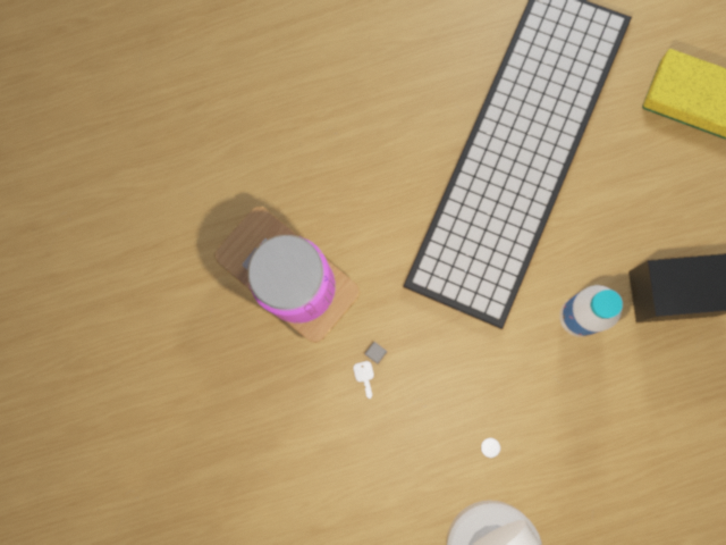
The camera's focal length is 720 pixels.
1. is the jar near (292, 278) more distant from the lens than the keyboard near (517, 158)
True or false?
False
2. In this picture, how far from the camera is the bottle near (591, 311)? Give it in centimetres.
77.3
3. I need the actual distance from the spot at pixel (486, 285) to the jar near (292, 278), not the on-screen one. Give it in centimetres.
26.5
